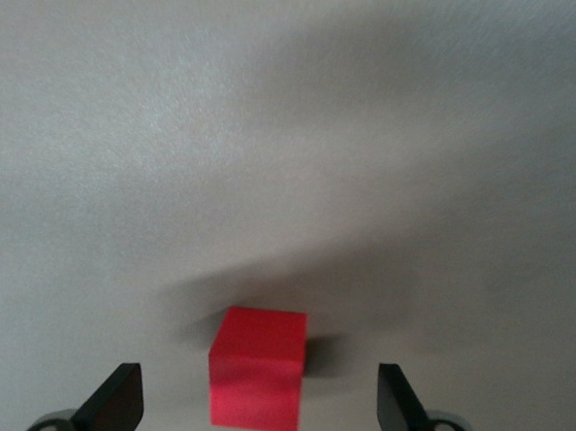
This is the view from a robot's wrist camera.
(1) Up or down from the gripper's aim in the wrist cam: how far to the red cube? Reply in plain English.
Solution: From the hand camera's perspective, the red cube is offset from the gripper centerline by 0.9 inches up.
